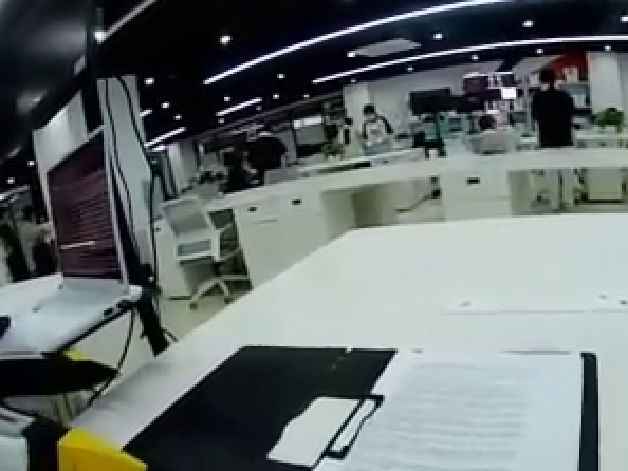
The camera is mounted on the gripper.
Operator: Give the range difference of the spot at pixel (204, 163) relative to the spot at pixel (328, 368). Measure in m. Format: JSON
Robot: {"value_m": 5.54}
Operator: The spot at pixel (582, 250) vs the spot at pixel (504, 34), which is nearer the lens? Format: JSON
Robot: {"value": "spot at pixel (582, 250)"}
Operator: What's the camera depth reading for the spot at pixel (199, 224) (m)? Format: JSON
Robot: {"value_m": 3.47}
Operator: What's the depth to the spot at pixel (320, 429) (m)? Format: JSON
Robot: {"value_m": 0.40}
